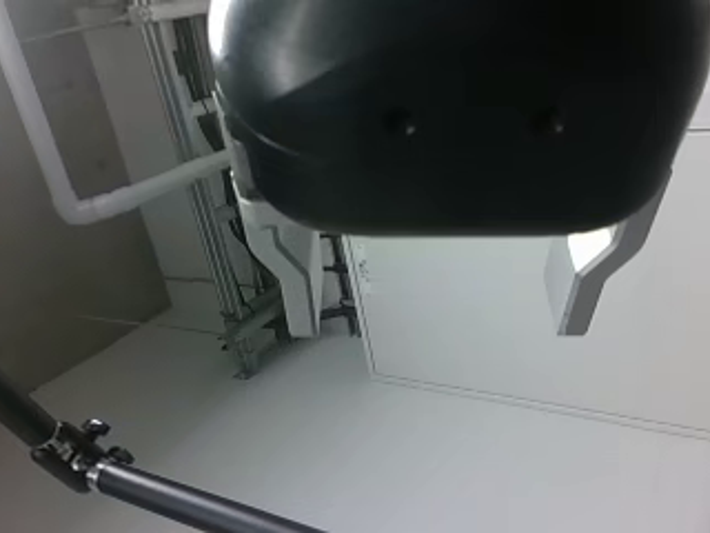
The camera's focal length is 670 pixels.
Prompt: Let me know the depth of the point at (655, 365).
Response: 1.4m

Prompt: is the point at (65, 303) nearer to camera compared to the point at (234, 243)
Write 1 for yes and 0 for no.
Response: 0

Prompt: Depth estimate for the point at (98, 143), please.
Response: 2.4m

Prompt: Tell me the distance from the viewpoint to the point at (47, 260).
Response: 2.4m

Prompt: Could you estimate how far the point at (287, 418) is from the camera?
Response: 1.8m

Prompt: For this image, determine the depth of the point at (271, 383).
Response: 2.0m

